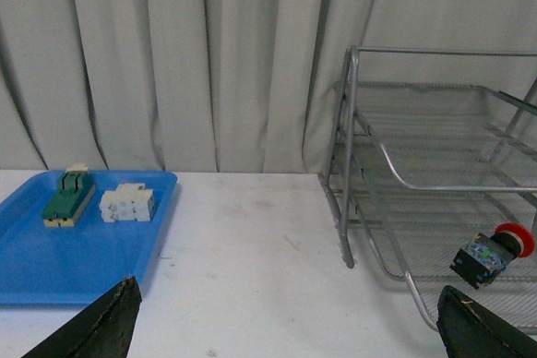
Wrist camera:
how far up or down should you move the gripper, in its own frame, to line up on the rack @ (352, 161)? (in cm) down 13.4 cm
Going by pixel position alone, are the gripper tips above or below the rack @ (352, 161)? below
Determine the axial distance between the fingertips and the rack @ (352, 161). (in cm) 39.2 cm
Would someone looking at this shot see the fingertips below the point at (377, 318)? no
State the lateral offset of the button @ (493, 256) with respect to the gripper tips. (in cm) right 22.3 cm
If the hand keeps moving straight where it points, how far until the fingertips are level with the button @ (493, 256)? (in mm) 199 mm
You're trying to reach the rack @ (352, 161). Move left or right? right
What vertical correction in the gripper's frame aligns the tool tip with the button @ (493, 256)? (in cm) down 14.7 cm
